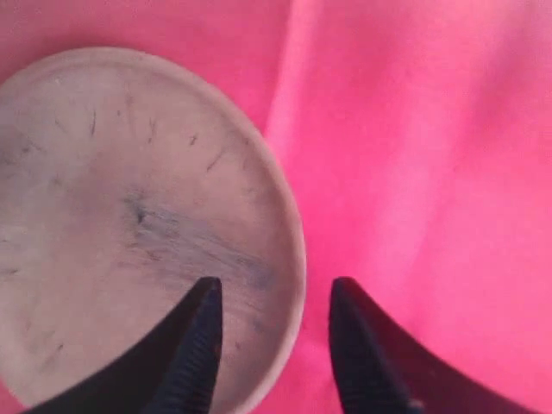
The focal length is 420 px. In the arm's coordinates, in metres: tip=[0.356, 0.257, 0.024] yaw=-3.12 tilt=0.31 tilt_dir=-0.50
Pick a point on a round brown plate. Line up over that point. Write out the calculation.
Round brown plate: pixel (142, 187)
Going straight down, the gripper lands at: (300, 270)
Error right in the picture ≈ -0.062 m
Error up in the picture ≈ 0.024 m
Picture right, in the arm's axes = (cos(yaw), sin(yaw)) = (cos(-3.12), sin(-3.12)) = (-1.000, -0.022)
Picture up, in the arm's axes = (-sin(yaw), cos(yaw)) = (0.022, -1.000)
Move = error right · picture right + error up · picture up = -0.062 · (-1.000, -0.022) + 0.024 · (0.022, -1.000) = (0.063, -0.023) m
Goal = tip + move = (0.356, 0.257) + (0.063, -0.023) = (0.419, 0.234) m
Length of the move = √(0.063² + (-0.023)²) = 0.067 m
Lined up before moving (within 0.02 m)? 0.067 ≥ 0.02, so no
